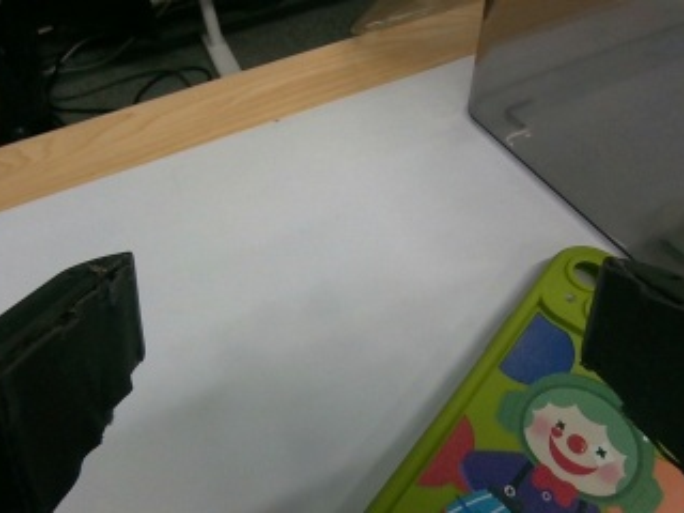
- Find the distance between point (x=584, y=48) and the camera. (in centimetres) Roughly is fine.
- 18 centimetres.
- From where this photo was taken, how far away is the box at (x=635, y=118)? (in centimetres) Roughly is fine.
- 17 centimetres.
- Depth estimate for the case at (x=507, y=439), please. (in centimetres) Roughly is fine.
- 15 centimetres.
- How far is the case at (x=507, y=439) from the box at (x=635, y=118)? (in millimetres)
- 123 millimetres.
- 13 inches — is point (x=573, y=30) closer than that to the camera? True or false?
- True.
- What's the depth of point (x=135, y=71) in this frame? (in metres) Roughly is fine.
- 1.43 metres.
